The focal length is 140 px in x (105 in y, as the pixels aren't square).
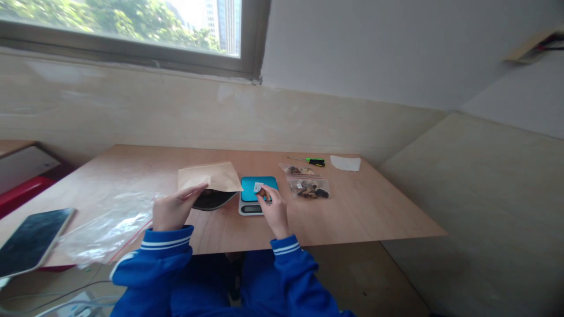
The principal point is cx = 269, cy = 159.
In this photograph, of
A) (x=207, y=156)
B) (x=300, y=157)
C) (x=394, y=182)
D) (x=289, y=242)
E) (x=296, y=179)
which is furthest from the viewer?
(x=394, y=182)

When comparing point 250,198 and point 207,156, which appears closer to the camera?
point 250,198

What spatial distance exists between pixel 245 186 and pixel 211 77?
490 millimetres

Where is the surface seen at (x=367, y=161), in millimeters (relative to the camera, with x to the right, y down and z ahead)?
(578, 12, 828)

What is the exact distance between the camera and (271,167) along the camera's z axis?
0.605 m

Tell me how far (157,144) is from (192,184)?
0.461 metres

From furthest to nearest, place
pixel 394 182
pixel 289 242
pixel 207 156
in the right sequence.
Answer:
pixel 394 182 > pixel 207 156 > pixel 289 242

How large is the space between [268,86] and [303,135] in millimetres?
299

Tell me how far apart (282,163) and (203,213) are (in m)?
0.383

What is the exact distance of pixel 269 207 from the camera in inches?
13.39

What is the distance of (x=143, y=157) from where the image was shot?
0.585 metres

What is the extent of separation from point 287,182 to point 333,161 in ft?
1.106

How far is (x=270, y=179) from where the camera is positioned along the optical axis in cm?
52.3

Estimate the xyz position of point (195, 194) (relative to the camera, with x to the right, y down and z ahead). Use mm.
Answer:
(-157, 99, 300)

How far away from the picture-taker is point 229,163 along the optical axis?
55.0cm

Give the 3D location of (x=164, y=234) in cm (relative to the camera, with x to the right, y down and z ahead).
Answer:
(-17.2, 16.5, 23.2)

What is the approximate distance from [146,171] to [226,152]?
305mm

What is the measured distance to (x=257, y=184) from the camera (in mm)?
496

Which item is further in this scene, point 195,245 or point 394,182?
point 394,182

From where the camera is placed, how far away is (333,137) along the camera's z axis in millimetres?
677

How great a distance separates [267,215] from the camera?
33.4 cm

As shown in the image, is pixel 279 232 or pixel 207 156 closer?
pixel 279 232

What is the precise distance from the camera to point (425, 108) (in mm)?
617
